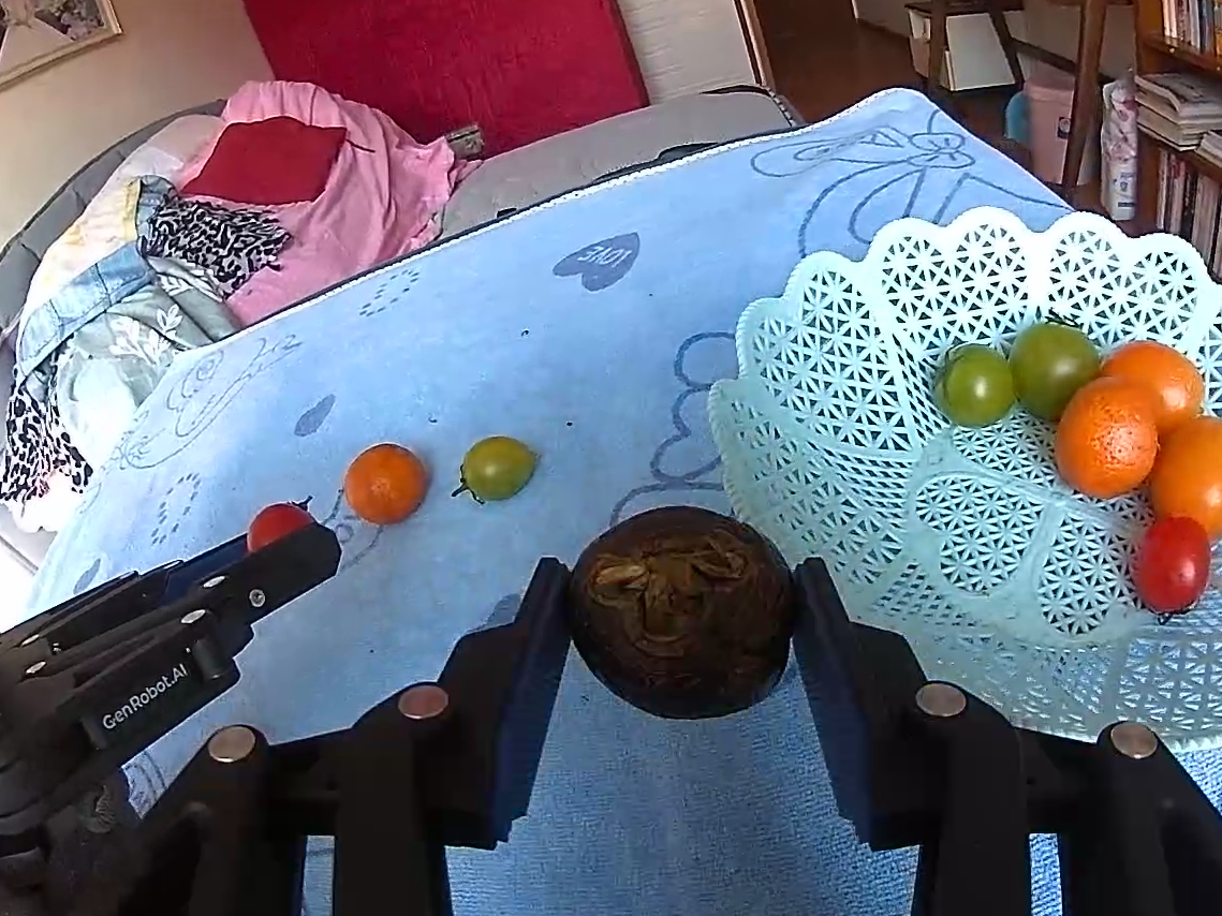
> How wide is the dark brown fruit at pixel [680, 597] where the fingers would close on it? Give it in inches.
1.5 inches
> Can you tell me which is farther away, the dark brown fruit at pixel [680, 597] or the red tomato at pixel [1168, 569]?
The red tomato
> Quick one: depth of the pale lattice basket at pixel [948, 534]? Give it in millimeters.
195 millimeters
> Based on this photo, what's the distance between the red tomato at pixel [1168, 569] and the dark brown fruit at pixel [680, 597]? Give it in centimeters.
14.1 centimeters
